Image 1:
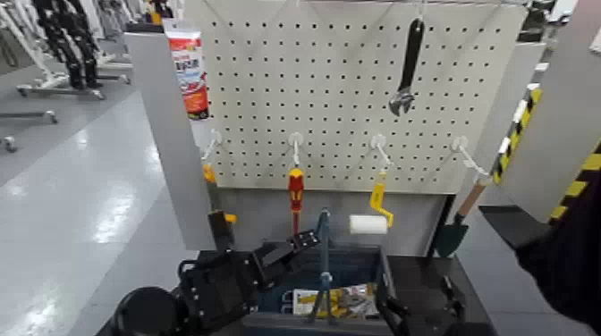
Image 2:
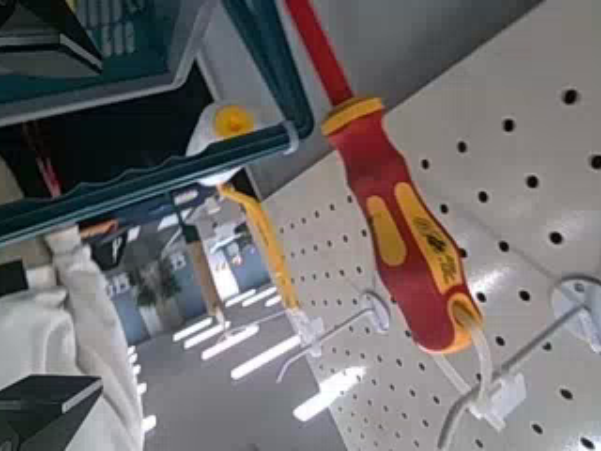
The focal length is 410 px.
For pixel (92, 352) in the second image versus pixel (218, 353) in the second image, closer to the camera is pixel (92, 352) in the second image.
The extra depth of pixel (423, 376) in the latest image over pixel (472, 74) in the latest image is five inches.
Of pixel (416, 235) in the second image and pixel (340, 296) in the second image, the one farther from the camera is pixel (340, 296) in the second image.
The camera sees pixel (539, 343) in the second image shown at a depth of seven inches.
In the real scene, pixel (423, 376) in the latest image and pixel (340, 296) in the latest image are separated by four inches, point to point.
